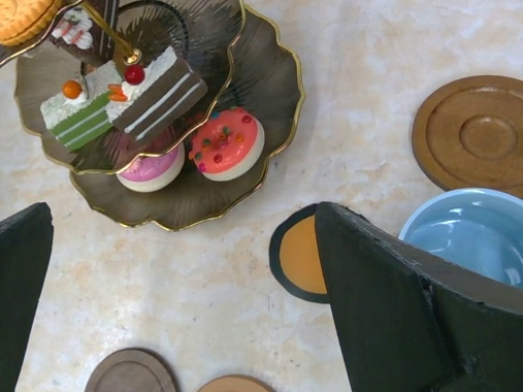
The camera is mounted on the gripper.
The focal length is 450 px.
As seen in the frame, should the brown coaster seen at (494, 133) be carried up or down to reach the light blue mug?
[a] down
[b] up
[a]
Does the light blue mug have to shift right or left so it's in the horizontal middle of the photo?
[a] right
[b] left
[b]
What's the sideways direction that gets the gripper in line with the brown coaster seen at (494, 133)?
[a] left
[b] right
[b]
